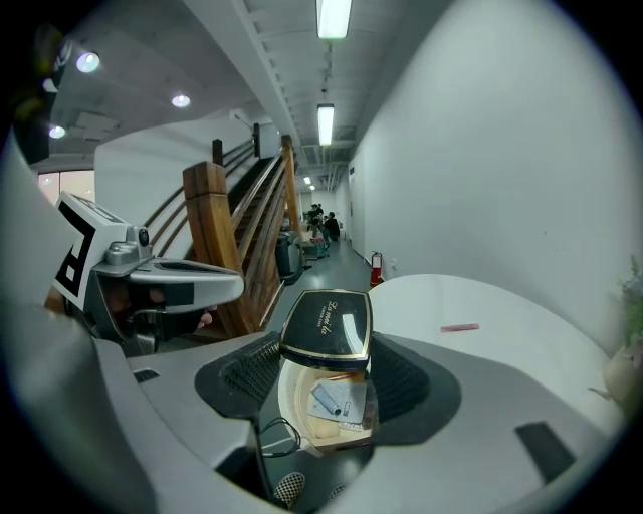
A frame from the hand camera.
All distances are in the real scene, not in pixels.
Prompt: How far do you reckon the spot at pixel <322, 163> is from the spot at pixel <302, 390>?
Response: It's about 4.836 m.

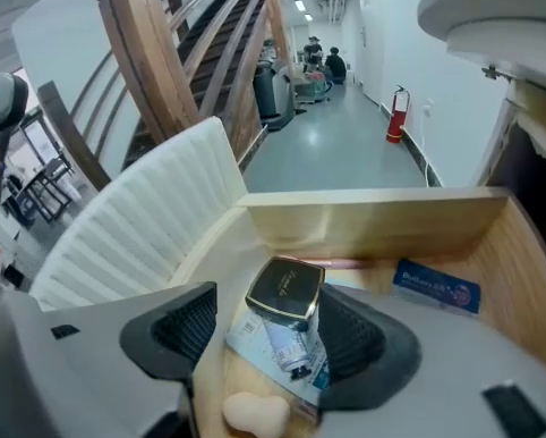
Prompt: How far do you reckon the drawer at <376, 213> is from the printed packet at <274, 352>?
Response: It's about 0.153 m.

